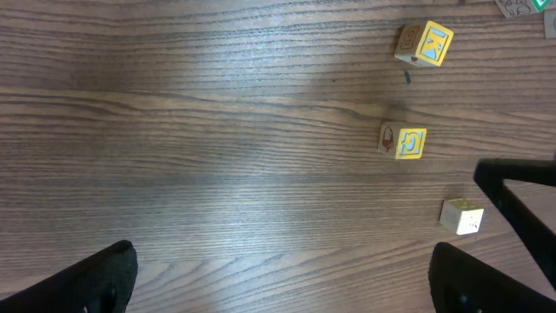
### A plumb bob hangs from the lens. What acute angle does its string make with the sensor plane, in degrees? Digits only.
67

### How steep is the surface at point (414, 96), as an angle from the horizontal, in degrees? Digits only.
0

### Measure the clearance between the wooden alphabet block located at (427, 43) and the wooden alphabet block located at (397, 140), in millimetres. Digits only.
53

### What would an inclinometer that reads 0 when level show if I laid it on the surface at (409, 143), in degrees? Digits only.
6

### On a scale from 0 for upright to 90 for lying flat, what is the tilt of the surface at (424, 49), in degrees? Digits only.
89

